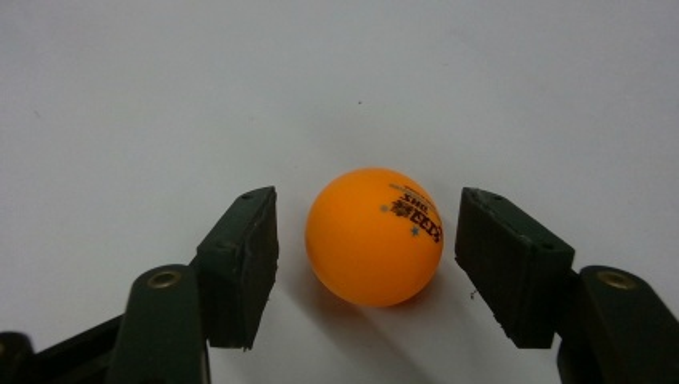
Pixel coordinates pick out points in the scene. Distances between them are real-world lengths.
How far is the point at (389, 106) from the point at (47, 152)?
About 0.140 metres
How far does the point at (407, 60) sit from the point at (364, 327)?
About 0.118 metres
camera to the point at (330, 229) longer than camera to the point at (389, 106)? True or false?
False
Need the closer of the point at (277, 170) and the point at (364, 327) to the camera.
The point at (364, 327)
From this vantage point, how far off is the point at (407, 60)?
About 0.160 metres
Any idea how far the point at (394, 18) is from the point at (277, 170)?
About 0.102 metres
